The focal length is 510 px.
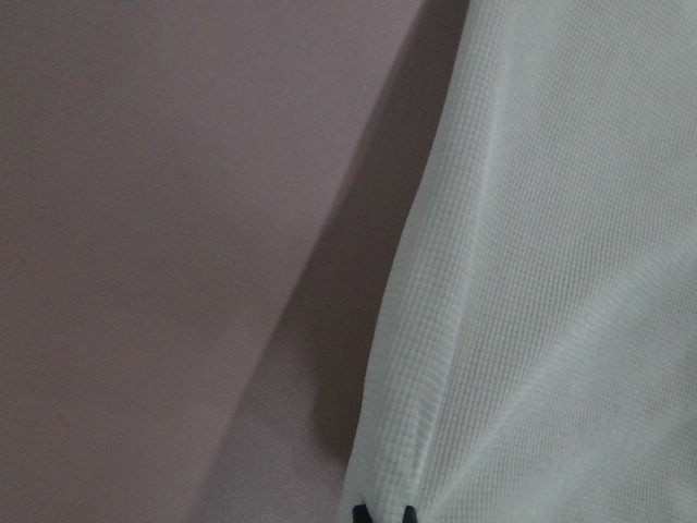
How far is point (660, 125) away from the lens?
227 millimetres

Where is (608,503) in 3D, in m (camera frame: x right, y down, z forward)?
(0.111, 0.102, 0.215)

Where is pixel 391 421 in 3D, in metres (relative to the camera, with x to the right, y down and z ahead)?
(0.012, 0.045, 0.147)

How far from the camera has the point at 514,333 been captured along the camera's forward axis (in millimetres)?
188

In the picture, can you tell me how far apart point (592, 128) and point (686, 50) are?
6.9 centimetres

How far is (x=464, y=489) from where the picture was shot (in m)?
0.180

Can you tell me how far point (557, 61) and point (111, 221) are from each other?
18.4 centimetres

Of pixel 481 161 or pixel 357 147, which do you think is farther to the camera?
pixel 357 147

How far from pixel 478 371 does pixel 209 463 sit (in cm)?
10.2

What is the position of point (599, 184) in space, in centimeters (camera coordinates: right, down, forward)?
(10.6, -3.4, 21.3)

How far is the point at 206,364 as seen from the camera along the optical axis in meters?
0.182

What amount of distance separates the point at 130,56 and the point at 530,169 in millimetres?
154

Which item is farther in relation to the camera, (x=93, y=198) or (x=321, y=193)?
(x=321, y=193)

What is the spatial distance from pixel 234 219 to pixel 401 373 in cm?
8.2

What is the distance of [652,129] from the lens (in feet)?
0.740

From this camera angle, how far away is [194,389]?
0.181 metres

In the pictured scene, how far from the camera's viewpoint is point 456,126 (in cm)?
17.4

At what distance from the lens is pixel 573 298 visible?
20.0 centimetres

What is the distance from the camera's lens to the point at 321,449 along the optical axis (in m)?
0.192

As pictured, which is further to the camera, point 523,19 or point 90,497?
point 523,19

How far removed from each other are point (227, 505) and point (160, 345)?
0.207ft
